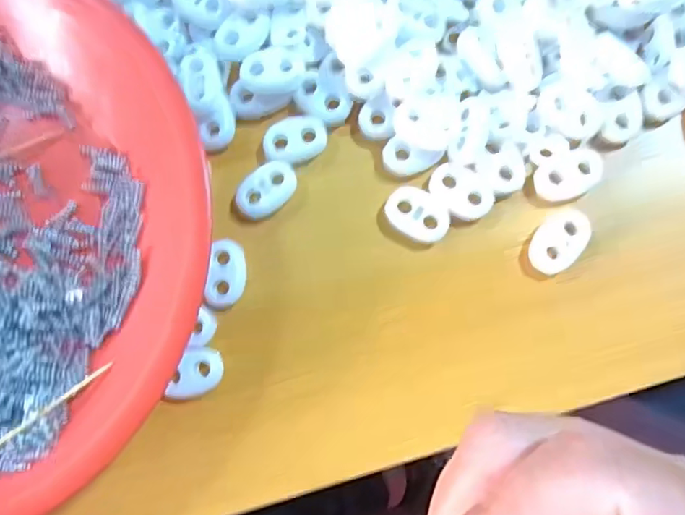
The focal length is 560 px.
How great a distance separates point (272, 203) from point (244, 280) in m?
0.028

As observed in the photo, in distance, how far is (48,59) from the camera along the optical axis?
0.662 ft

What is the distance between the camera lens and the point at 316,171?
19.7 cm

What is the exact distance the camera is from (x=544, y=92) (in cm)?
18.8

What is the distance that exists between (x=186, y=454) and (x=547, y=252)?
0.138 m

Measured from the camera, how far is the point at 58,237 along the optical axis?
0.643 feet

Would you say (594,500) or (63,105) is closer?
(594,500)

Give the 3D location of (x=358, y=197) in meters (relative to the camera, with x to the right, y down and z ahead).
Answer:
(0.005, -0.021, 0.196)

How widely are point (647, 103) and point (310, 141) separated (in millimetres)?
115

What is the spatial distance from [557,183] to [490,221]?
25 millimetres

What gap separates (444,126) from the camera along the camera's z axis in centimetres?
19.0

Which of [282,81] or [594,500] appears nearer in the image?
[594,500]

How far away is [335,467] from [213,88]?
0.133m

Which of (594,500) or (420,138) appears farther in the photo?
(420,138)

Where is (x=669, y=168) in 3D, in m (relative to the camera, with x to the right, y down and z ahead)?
(0.112, -0.031, 0.193)

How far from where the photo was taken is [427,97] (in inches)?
7.41

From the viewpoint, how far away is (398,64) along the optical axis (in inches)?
7.36

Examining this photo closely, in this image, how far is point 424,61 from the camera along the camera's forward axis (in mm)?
189

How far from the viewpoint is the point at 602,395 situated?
18.2 cm

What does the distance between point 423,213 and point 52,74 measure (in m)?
0.143

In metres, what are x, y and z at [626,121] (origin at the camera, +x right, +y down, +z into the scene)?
(0.096, -0.046, 0.190)
